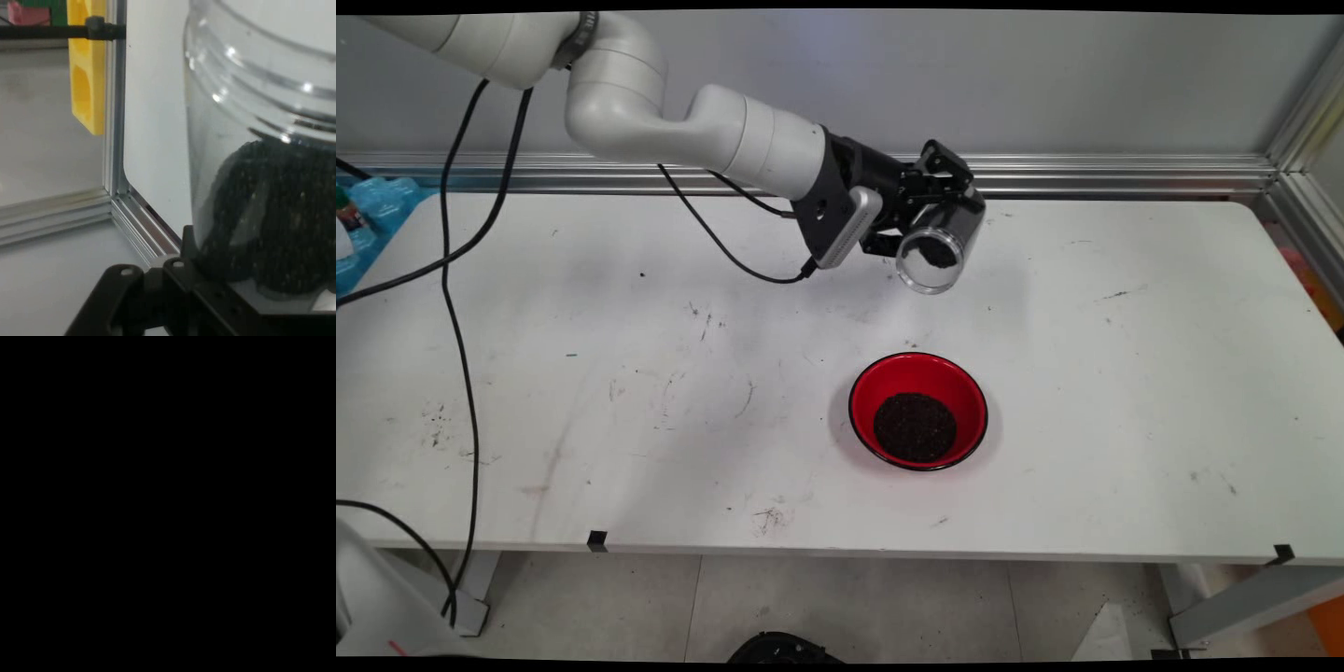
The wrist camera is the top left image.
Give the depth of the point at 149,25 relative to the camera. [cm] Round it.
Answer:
Approximately 61 centimeters.
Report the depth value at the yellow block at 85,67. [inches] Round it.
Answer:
Roughly 36 inches from the viewpoint.
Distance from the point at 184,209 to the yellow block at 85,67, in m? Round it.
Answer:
Approximately 0.45 meters.
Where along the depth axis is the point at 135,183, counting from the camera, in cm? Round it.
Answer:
Depth: 75 centimeters.
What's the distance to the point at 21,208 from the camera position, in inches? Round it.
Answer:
Maybe 36 inches.
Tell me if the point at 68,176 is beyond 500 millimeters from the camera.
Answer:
Yes.
